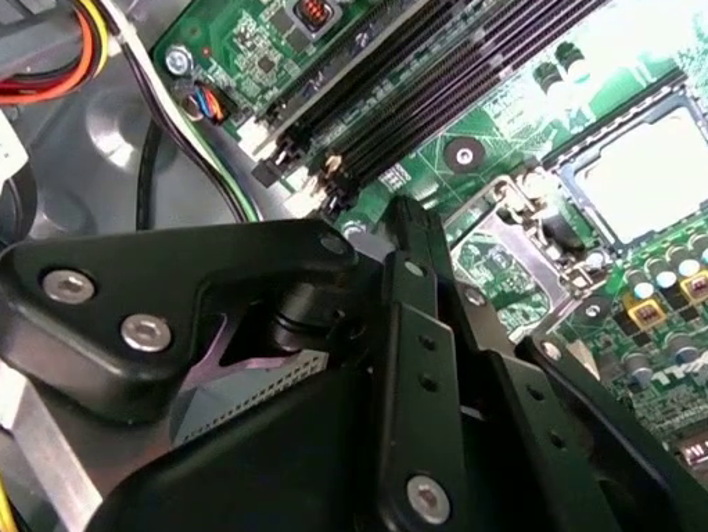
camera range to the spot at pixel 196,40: 15cm
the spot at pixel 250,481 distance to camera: 7cm
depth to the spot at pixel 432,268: 13cm
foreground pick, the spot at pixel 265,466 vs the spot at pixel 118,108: the spot at pixel 265,466
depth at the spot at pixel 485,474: 8cm
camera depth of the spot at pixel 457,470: 7cm
